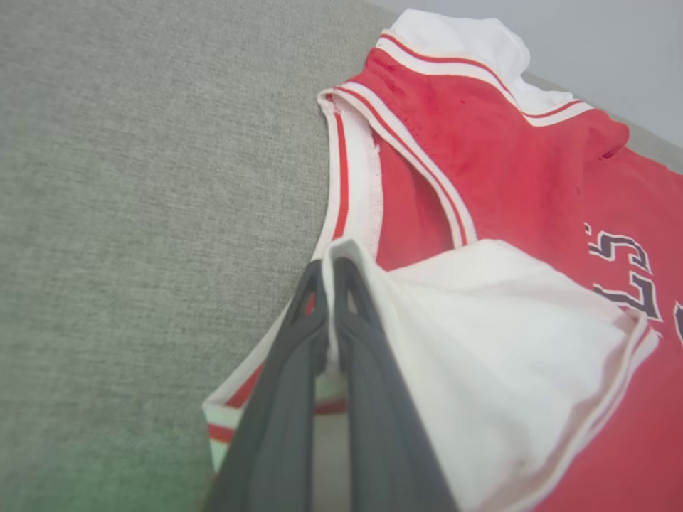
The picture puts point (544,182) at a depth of 19 cm.
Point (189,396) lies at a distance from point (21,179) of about 9 cm.
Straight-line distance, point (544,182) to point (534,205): 2 cm.
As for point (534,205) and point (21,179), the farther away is point (534,205).
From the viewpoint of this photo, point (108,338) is 9 cm away.
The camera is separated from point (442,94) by 19 cm.
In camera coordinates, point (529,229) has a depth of 17 cm.
